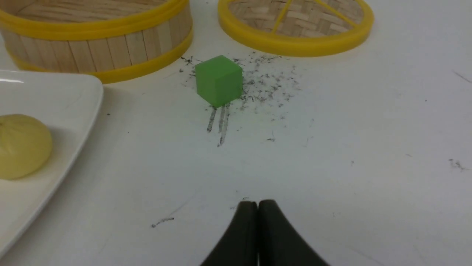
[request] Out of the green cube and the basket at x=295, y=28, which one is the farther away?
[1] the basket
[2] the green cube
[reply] 1
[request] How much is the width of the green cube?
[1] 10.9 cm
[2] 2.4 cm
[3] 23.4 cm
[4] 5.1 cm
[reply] 4
